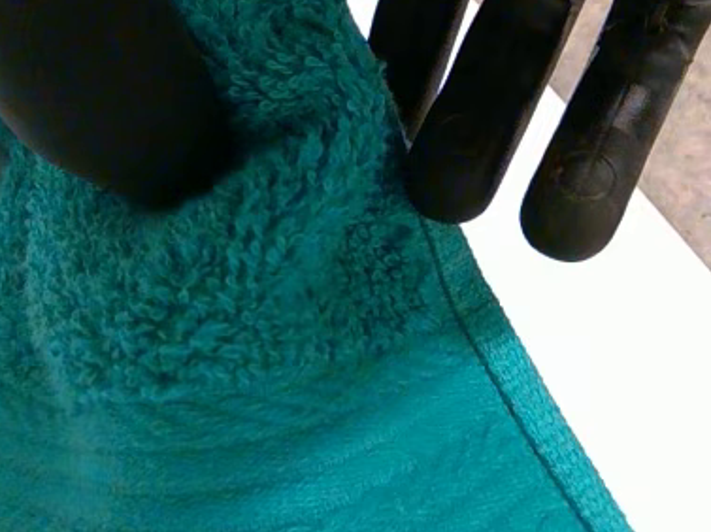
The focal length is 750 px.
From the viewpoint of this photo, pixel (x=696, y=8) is 11.6 cm away.
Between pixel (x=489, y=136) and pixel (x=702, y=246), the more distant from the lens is pixel (x=702, y=246).
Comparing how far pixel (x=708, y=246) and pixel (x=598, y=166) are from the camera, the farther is pixel (x=708, y=246).
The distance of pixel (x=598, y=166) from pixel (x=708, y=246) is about 54.9 cm.
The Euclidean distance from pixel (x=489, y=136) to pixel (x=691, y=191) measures 55.2 cm.
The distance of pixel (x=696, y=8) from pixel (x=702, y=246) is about 54.3 cm.
